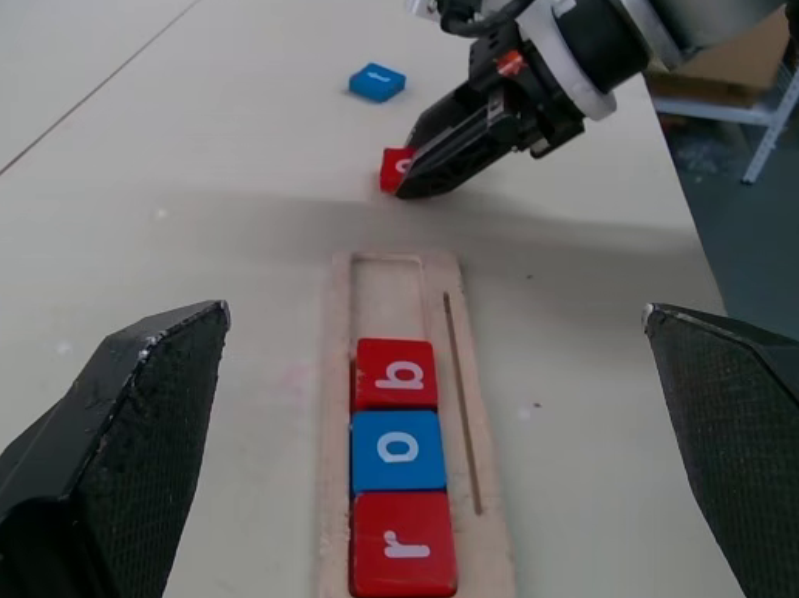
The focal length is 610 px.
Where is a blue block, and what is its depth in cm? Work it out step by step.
Pixel: (397, 451)
Endpoints: (351, 453), (441, 448)
Span in pixels = √((441 - 351)² + (453 - 448)²) = 90 px
Actual span ≈ 3.1 cm
Depth = focal length × actual span / span in pixels = 610 × 3.1 / 90 = 21.0 cm
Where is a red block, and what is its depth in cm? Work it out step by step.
Pixel: (404, 560)
Endpoints: (353, 545), (453, 545)
Span in pixels = 453 - 353 = 100 px
Actual span ≈ 3.0 cm
Depth = focal length × actual span / span in pixels = 610 × 3.0 / 100 = 18.3 cm
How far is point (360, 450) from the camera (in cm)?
20.6
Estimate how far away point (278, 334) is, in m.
0.253
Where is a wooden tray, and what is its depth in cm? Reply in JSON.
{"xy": [393, 297], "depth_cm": 26.9}
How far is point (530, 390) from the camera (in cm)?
24.1
